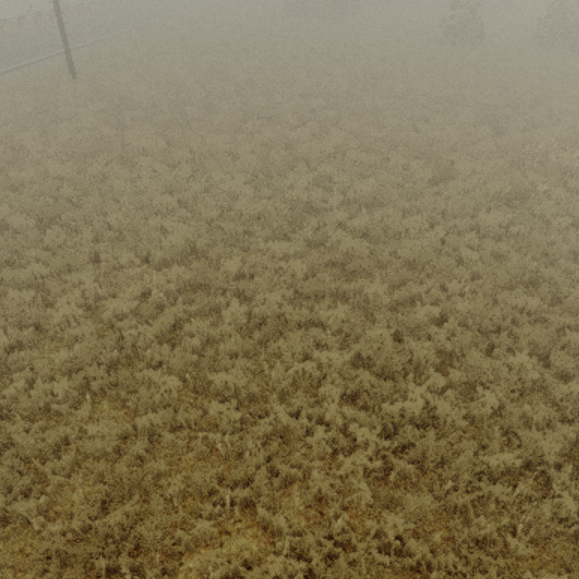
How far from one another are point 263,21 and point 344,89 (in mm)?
22588

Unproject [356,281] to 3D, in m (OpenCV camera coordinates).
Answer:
(1.52, -0.12, 11.02)

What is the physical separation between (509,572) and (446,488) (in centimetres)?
125

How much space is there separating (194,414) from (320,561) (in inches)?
122

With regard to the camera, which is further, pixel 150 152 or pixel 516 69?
pixel 516 69

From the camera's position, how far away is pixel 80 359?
8.31 meters

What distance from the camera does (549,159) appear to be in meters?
16.6

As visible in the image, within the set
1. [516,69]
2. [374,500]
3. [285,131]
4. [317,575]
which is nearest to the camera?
[317,575]

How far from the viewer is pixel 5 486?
21.0ft

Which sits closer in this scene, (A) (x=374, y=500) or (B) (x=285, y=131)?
(A) (x=374, y=500)

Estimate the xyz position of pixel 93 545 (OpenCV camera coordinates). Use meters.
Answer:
(-2.38, 3.12, 5.48)

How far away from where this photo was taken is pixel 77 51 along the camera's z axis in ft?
103

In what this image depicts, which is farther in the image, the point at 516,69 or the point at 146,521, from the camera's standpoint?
the point at 516,69

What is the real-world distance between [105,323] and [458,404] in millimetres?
6981

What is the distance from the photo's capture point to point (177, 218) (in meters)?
13.2

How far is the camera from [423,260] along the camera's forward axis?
11.2 metres

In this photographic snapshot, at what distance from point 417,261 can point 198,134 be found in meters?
11.2

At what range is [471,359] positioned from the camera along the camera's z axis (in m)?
8.13

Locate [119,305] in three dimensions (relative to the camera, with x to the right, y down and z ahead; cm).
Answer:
(-339, 37, 962)

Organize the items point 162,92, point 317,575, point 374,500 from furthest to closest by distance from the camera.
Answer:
point 162,92 > point 374,500 > point 317,575
